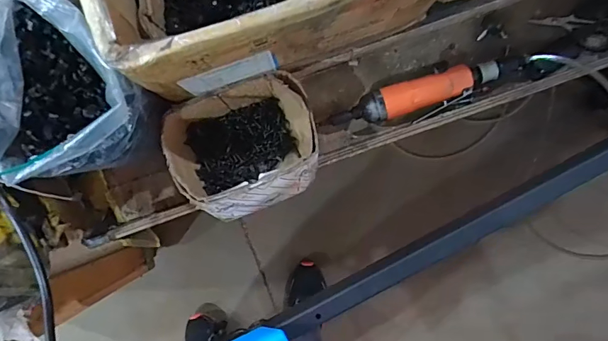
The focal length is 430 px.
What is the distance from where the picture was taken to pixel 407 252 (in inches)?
12.78

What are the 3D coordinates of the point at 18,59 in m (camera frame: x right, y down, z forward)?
(-0.275, -0.107, 0.417)

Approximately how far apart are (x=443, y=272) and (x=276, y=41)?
100.0 cm

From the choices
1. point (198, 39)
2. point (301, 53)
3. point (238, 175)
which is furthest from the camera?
point (238, 175)

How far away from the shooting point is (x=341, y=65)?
583 mm

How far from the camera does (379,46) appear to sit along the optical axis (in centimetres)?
56.2

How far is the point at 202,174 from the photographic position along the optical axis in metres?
0.541

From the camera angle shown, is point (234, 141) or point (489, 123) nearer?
point (234, 141)

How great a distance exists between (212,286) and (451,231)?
3.346ft

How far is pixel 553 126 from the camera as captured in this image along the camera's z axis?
3.827 feet

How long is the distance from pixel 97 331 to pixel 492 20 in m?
1.159

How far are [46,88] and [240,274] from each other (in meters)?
0.877

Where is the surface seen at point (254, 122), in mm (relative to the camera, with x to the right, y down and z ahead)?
(-64, -63, 562)

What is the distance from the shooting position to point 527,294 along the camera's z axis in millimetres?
1218

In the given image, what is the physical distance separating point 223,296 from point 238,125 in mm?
793

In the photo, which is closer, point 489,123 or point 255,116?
point 255,116

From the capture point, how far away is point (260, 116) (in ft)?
1.848

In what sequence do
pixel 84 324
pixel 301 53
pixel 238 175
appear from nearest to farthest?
pixel 301 53
pixel 238 175
pixel 84 324

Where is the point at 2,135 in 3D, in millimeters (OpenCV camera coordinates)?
(-281, -33, 403)

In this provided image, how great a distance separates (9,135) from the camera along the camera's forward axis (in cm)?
40.8

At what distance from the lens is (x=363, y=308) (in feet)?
4.544

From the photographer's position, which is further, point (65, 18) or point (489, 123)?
point (489, 123)

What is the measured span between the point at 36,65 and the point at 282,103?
27.3 centimetres
